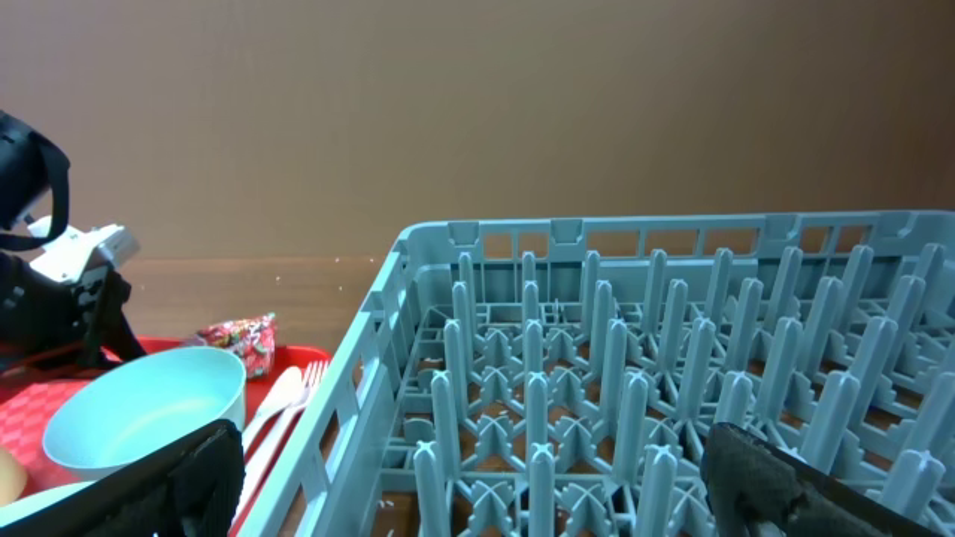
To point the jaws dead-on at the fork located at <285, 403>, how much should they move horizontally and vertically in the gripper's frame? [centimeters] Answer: 14.5 cm to the left, 17.7 cm down
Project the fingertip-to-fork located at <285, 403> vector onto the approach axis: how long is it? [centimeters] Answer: 21.9 cm
